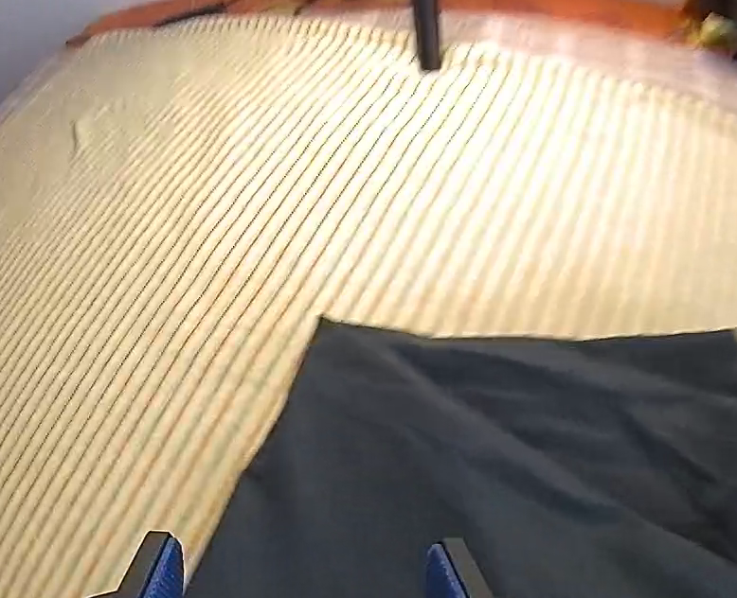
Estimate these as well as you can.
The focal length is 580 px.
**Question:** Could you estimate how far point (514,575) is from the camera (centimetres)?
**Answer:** I'd say 17.2 centimetres.

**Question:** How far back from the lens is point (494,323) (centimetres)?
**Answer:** Roughly 24.6 centimetres.

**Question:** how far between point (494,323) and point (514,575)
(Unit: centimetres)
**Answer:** About 10.8 centimetres.

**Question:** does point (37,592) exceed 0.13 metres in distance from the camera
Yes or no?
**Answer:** yes

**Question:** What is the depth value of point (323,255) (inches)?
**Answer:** 11.2 inches, roughly.

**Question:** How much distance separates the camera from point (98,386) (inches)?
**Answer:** 10.5 inches or so.

